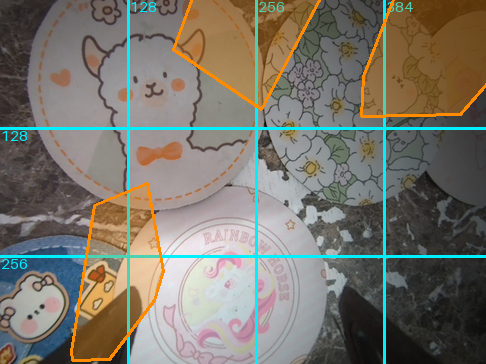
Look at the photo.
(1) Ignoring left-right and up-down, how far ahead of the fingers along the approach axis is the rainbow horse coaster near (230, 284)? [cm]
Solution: ~5.6 cm
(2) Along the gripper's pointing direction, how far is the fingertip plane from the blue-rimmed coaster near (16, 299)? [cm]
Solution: ~3.6 cm
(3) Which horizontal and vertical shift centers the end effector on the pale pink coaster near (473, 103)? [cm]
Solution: 23.1 cm to the right; 6.1 cm up
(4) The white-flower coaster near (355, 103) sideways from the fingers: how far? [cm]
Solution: 10.4 cm to the right
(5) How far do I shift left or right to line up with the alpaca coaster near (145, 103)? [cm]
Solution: 7.4 cm to the left
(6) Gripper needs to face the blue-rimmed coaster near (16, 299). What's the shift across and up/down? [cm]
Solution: 16.8 cm to the left; 5.5 cm down
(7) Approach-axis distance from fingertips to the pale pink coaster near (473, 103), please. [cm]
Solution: ~15.0 cm
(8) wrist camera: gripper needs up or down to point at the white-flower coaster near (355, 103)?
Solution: up
